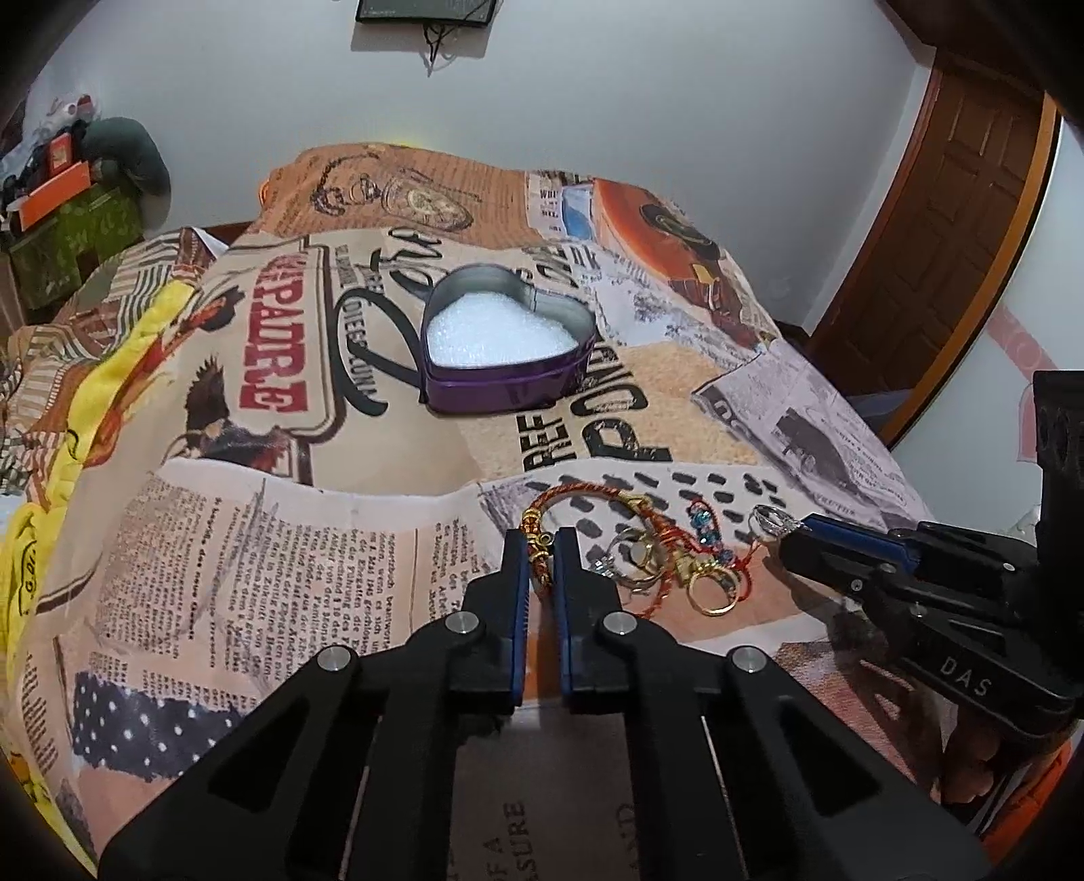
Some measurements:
### What width must the gripper clear to close on the purple heart-shaped jewelry box?
Approx. 9.8 cm

### Report the depth value at the printed bedspread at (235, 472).
Approx. 14.5 cm

### Range to the purple heart-shaped jewelry box?
Approx. 21.6 cm

